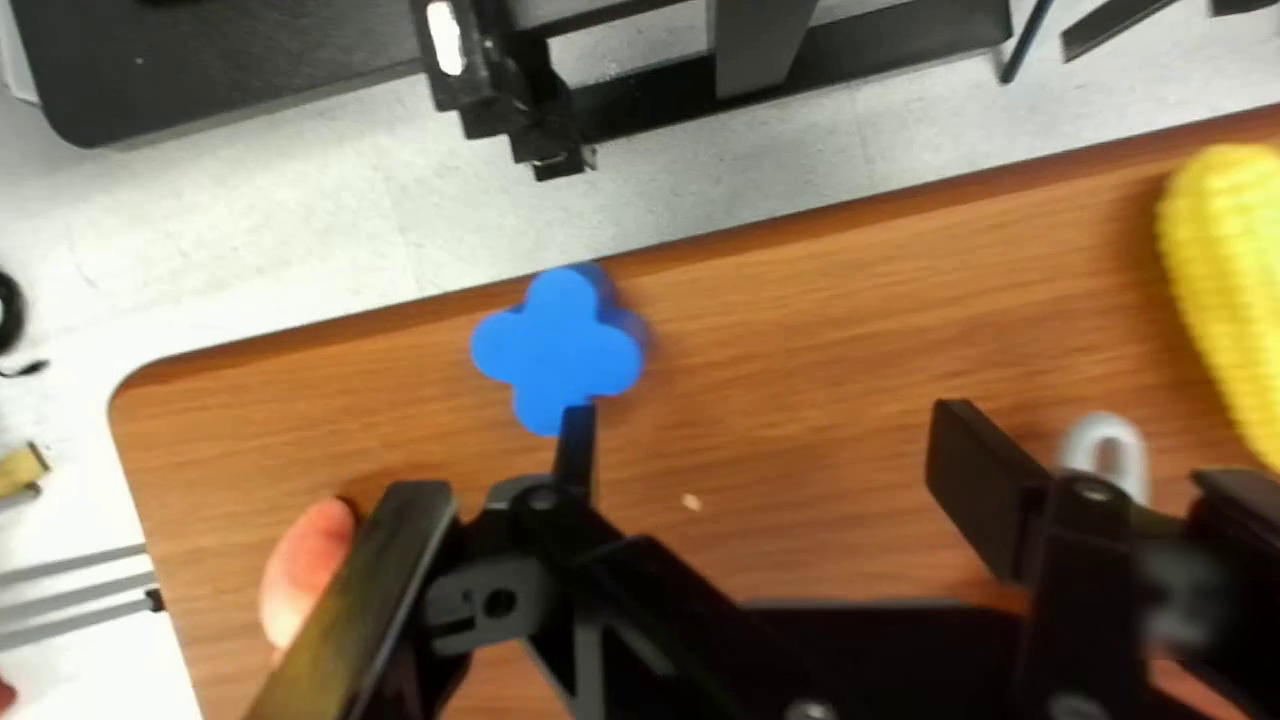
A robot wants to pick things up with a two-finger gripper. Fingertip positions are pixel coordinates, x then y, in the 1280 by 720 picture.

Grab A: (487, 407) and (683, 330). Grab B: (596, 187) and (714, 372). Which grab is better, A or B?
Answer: A

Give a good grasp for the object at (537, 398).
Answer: [[480, 400], [658, 281]]

